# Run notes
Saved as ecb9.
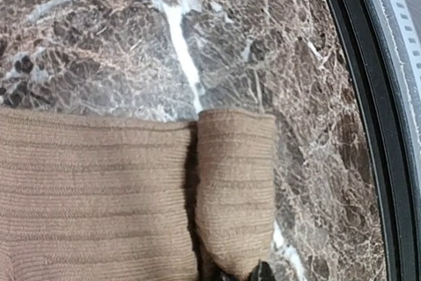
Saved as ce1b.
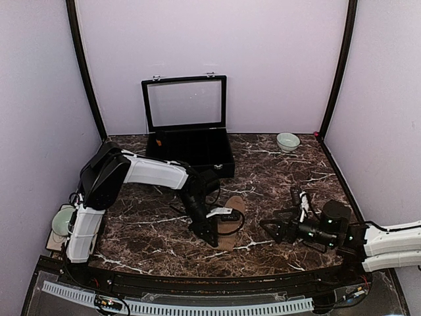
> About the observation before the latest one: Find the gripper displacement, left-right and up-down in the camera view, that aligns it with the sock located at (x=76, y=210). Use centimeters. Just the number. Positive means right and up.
-4.6, 3.3
